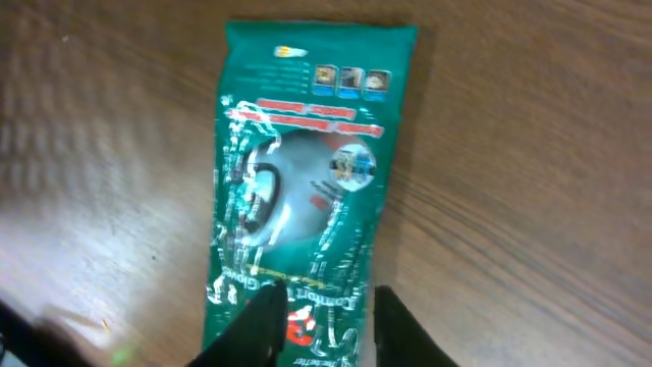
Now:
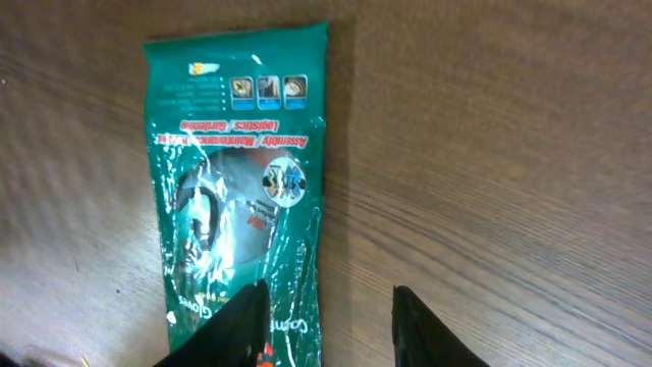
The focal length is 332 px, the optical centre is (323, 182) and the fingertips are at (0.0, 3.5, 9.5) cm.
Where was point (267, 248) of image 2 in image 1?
[325, 226]
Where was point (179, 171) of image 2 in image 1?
[247, 146]
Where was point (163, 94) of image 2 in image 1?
[243, 71]
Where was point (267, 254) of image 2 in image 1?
[325, 232]
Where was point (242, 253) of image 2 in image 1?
[300, 229]
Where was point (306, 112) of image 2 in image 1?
[384, 105]
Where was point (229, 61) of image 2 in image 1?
[317, 49]
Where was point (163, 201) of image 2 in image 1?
[223, 172]
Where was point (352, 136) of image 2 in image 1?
[420, 132]
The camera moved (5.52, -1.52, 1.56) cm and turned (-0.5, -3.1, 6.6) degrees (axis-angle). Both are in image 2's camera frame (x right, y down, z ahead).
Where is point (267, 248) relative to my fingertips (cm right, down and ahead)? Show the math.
Same point in image 1: (325, 226)
Lens distortion: small
With the camera's turn undone = (325, 226) rotated by (0.5, 3.1, -6.6) degrees = (348, 222)
Disparity in x = 348 − 267 = 81 px
Pixels from centre = 348 − 323 = 25 px
Depth = (focal length × move right − pixels from centre × move ahead) / disparity = (332 × 5.52 − 25 × 1.56) / 81 = (1832.64 − 39) / 81 = 1793.64 / 81 = 22.1 cm
Right of the camera = (x − centre x) × depth / focal length = (267 − 323) × 22.1 / 332 = -3.7 cm
Down from the camera = (y − centre y) × depth / focal length = (248 − 182) × 22.1 / 332 = 4.4 cm
From the fingertips = (right, down, depth) − fingertips = (-3.7, 4.4, 22.1) − (0.0, 3.5, 9.5) = (-3.7, 0.9, 12.6) cm
Between the fingers? no
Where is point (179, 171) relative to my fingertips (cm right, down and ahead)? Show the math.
Same point in image 1: (247, 146)
Lens distortion: small
With the camera's turn undone = (247, 146) rotated by (0.5, 3.1, -6.6) degrees = (262, 151)
Disparity in x = 262 − 179 = 83 px
Pixels from centre = 262 − 323 = -61 px
Depth = (focal length × move right − pixels from centre × move ahead) / disparity = (332 × 5.52 − (-61) × 1.56) / 83 = (1832.64 − (-95.16)) / 83 = 1927.8 / 83 = 23.2 cm
Right of the camera = (x − centre x) × depth / focal length = (179 − 323) × 23.2 / 332 = -10.1 cm
Down from the camera = (y − centre y) × depth / focal length = (171 − 182) × 23.2 / 332 = -0.8 cm
From the fingertips = (right, down, depth) − fingertips = (-10.1, -0.8, 23.2) − (0.0, 3.5, 9.5) = (-10.1, -4.3, 13.7) cm
Between the fingers? no
